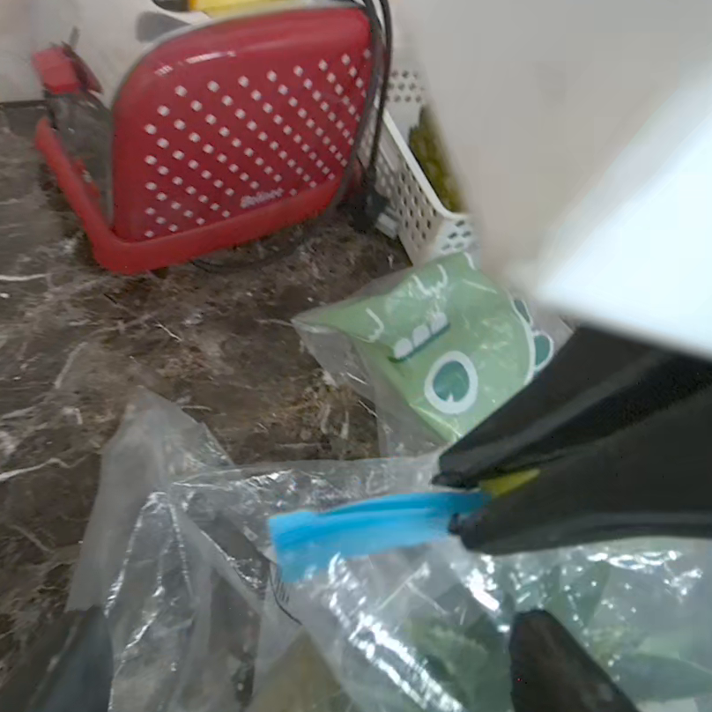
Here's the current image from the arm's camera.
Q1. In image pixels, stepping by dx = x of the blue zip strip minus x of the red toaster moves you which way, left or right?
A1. right

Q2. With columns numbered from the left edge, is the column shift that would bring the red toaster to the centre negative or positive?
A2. positive

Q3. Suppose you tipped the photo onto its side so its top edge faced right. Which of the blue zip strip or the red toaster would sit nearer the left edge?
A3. the blue zip strip

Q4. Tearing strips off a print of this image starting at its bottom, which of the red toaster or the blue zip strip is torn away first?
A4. the blue zip strip

